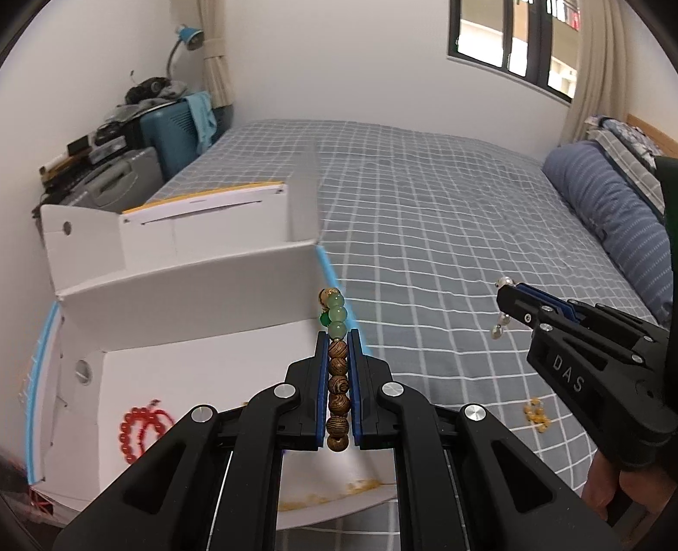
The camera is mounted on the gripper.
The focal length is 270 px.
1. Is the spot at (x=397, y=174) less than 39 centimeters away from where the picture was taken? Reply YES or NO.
NO
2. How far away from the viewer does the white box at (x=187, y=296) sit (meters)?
about 0.254 meters
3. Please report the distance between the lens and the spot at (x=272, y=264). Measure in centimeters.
about 26.5 centimeters
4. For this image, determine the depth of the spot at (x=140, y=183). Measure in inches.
about 25.0 inches
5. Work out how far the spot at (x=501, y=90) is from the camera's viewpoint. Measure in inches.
about 32.3 inches
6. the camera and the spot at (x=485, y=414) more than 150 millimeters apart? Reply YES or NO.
NO
